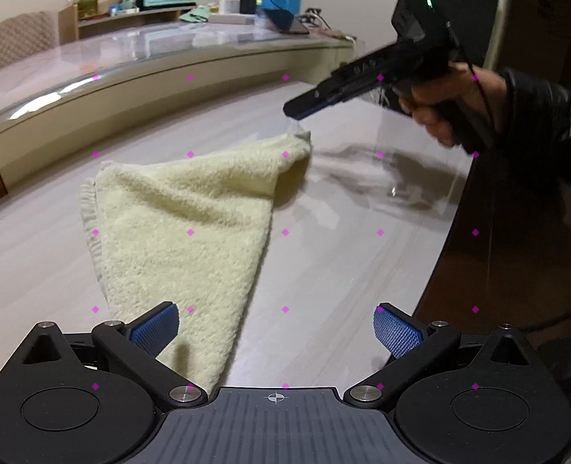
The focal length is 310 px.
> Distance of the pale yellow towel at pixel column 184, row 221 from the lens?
22.6 cm
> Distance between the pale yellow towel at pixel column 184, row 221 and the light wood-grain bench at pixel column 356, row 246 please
13.4 cm
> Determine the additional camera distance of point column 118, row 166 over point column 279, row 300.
6.1 cm
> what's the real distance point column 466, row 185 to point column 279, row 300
29.6 cm
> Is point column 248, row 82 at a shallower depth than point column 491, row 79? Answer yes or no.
No
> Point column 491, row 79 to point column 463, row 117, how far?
5.4 cm
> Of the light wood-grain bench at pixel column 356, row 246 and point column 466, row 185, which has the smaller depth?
The light wood-grain bench at pixel column 356, row 246
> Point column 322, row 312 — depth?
18.8 cm
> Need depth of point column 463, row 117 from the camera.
24.9 cm
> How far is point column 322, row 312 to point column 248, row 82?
46.2 cm
